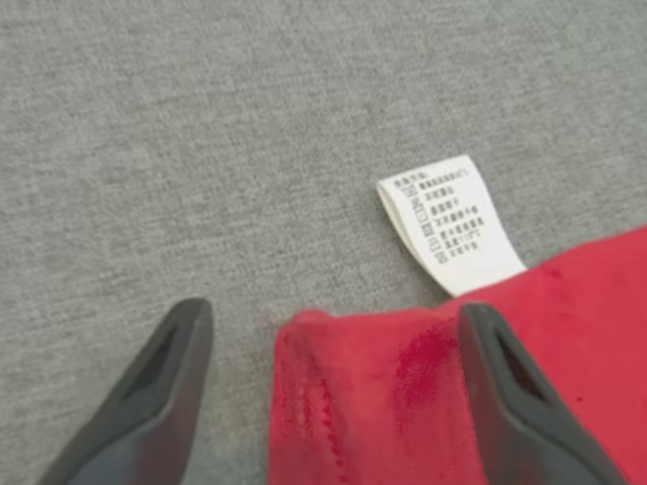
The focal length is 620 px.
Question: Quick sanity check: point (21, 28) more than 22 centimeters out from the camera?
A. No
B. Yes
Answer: A.

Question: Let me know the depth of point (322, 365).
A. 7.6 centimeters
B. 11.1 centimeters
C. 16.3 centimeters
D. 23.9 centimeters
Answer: B.

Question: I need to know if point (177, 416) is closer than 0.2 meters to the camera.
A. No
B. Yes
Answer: B.

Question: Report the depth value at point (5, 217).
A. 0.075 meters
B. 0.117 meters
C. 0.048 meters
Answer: B.

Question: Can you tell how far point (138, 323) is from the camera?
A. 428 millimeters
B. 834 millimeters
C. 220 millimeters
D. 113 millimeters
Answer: D.

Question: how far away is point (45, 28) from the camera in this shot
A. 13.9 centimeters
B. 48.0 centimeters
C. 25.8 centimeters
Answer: A.

